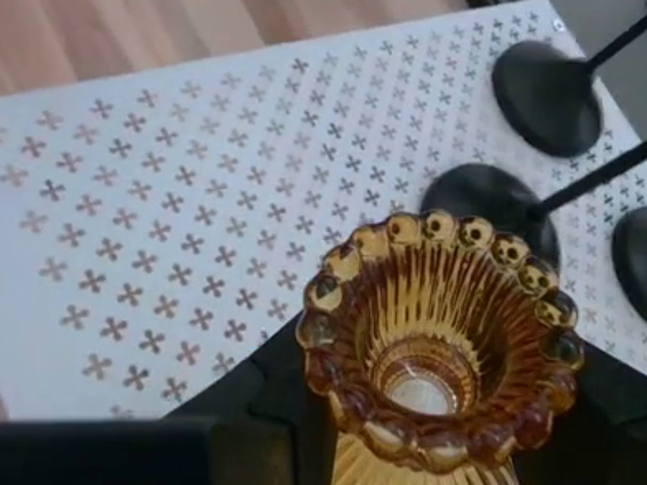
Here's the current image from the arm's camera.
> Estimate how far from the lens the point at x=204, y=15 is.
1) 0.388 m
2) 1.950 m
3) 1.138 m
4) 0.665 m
1
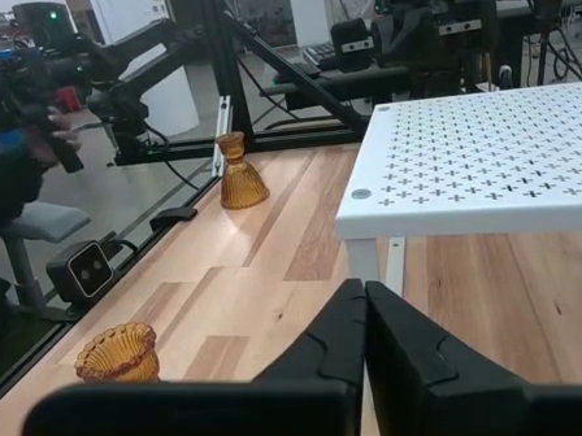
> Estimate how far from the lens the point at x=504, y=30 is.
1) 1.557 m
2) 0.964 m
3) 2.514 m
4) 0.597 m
2
